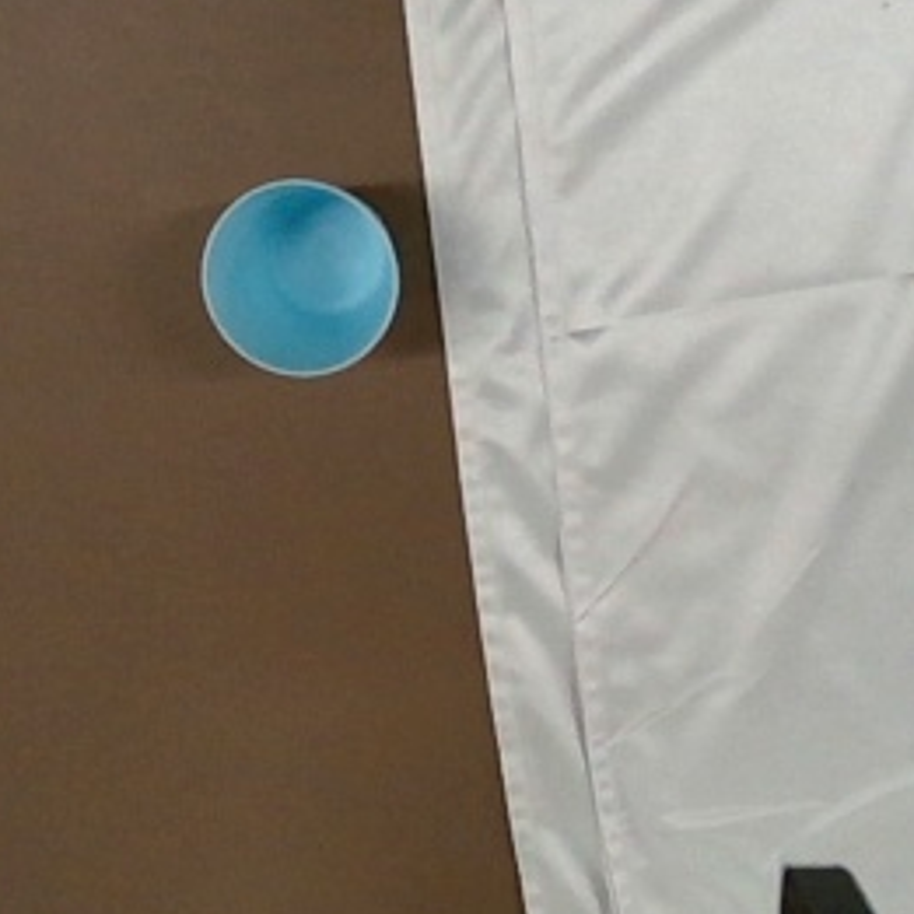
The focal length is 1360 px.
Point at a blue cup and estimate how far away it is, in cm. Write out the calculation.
Pixel: (299, 260)
Endpoints: (301, 180), (301, 376)
Span in pixels = 376 − 180 = 196 px
True span ≈ 8.3 cm
Depth = focal length × true span / span in pixels = 1360 × 8.3 / 196 = 57.6 cm
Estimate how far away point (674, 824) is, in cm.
66.0
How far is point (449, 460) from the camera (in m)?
0.62
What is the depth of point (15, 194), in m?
0.60
